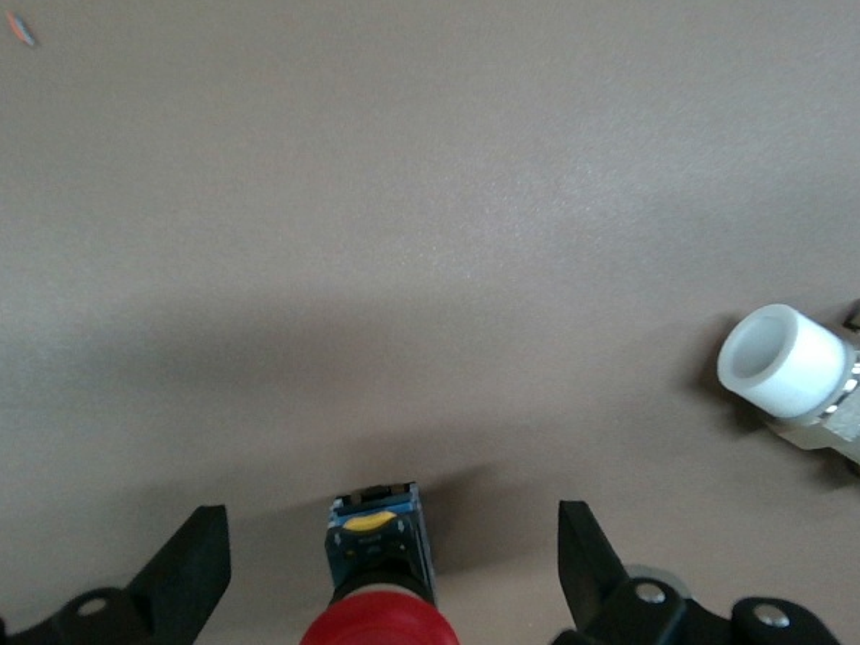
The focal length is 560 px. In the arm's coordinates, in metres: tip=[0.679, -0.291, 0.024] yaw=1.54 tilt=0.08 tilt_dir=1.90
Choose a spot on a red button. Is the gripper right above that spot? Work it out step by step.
Red button: pixel (385, 624)
Going straight down, the gripper lands at: (395, 490)
Gap right in the image ≈ -0.003 m
Gap up in the image ≈ -0.012 m
Image right, in the arm's axes = (cos(yaw), sin(yaw)) = (cos(1.54), sin(1.54)) = (0.031, 1.000)
Image up, in the arm's axes = (-sin(yaw), cos(yaw)) = (-1.000, 0.031)
Move = gap right × image right + gap up × image up = -0.003 × (0.031, 1.000) + (-0.012) × (-1.000, 0.031) = (0.012, -0.003) m
Goal = tip + move = (0.679, -0.291) + (0.012, -0.003) = (0.691, -0.294) m
Distance to move = √(0.012² + (-0.003)²) = 0.012 m
Lined up (within 0.02 m)? 0.012 < 0.02, so yes
